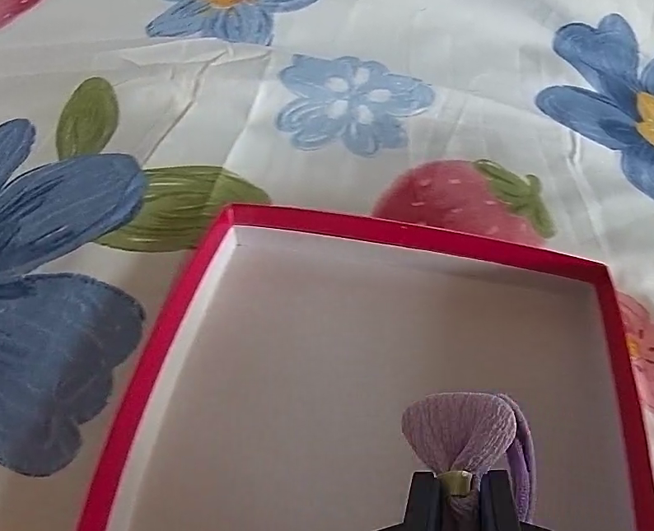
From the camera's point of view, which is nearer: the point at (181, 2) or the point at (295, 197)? The point at (295, 197).
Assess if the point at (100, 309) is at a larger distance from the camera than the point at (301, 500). Yep.
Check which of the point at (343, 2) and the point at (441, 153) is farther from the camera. The point at (343, 2).
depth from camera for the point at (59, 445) About 189 millimeters.
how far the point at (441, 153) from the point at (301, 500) About 250 millimeters.
